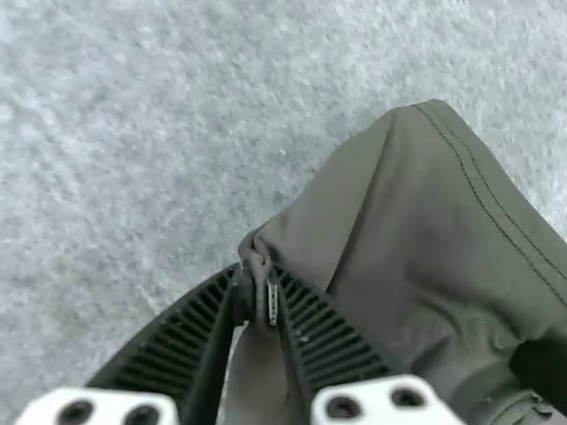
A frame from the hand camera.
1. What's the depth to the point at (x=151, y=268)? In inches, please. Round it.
7 inches
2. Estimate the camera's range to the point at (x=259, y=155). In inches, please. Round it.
8 inches
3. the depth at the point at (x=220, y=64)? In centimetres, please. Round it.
20 centimetres
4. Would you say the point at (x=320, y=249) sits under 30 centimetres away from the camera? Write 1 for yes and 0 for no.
1
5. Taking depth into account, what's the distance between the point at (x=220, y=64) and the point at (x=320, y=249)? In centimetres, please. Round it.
11 centimetres
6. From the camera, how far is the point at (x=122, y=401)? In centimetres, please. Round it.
7 centimetres
